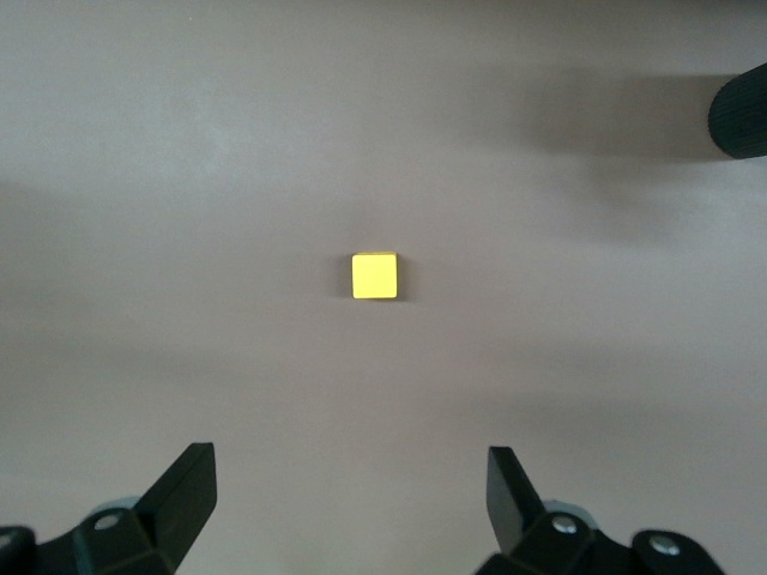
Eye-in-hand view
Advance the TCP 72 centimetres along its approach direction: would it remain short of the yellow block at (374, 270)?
no
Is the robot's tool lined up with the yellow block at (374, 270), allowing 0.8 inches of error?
no
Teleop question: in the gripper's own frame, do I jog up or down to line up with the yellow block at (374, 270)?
up
